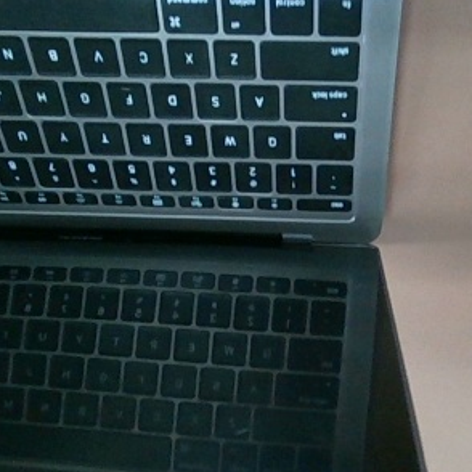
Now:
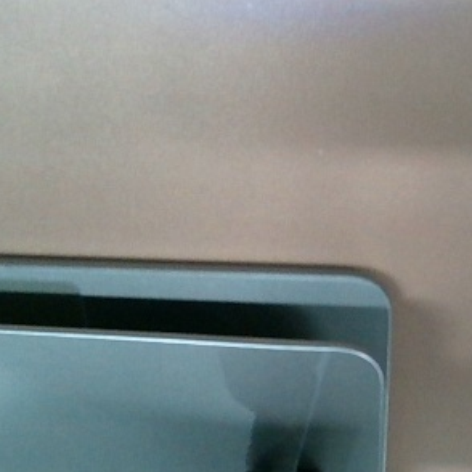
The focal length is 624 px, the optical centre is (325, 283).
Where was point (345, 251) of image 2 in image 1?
out of view
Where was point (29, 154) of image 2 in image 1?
out of view
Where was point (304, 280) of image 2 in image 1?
out of view
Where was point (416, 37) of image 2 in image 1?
out of view
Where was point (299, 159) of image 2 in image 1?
out of view
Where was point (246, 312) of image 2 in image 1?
out of view
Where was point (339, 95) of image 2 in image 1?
out of view
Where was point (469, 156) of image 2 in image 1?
out of view
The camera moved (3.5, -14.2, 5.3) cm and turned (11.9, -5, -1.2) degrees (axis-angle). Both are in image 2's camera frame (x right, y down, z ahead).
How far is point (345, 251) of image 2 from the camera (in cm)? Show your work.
Same point in image 1: out of view, so can't triangulate
Depth ≈ 16.4 cm
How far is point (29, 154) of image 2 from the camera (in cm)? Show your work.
Same point in image 1: out of view, so can't triangulate
Depth ≈ 16.1 cm
